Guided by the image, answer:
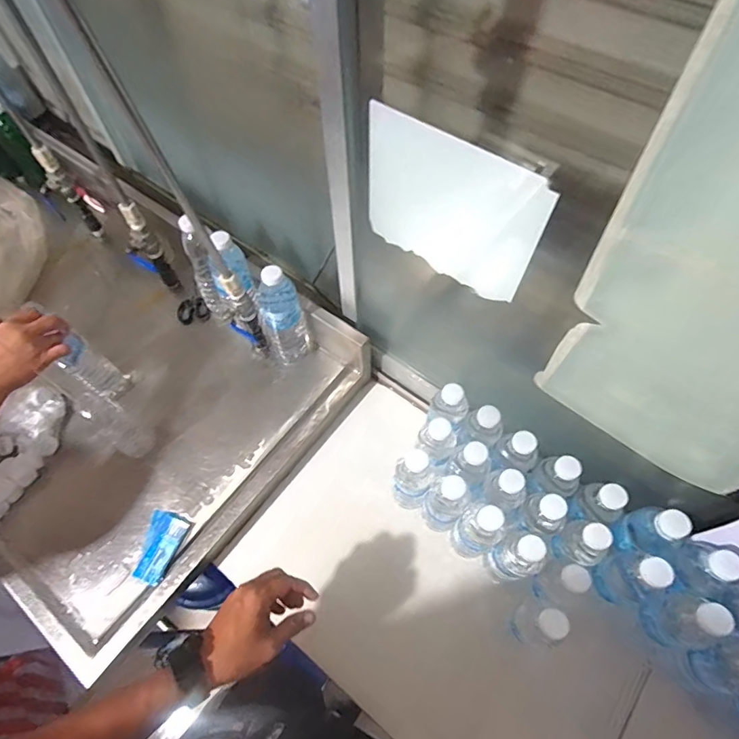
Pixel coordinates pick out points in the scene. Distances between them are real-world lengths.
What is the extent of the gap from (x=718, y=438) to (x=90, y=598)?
84.7 centimetres

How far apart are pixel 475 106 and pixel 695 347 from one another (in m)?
0.461

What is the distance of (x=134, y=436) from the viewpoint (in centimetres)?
79.3

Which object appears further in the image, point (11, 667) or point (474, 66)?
point (11, 667)

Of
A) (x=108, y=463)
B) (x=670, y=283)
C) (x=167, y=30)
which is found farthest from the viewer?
(x=167, y=30)

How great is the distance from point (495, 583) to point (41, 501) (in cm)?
75.7

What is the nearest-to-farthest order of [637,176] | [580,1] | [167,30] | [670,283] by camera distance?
[637,176] < [670,283] < [580,1] < [167,30]

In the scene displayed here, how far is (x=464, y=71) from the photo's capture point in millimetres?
657

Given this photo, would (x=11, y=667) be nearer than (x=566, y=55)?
No

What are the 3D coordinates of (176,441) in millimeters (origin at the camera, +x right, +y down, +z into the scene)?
(-346, 130, 798)

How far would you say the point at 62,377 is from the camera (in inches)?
31.84

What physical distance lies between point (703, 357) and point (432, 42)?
1.794ft

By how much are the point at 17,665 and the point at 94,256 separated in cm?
111.9

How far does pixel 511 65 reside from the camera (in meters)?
0.620

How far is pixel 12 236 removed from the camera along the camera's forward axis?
940mm

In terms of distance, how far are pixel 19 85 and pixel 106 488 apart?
3.466ft

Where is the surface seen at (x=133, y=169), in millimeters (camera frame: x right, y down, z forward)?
(-544, -454, 1051)

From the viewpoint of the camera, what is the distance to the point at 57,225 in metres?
0.973

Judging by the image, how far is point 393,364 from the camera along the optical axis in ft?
2.711

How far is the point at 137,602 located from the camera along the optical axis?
0.653 metres

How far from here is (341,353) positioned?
85.5 centimetres

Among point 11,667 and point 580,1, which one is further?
point 11,667

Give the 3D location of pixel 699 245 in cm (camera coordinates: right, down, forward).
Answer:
(25.0, -9.3, 35.9)
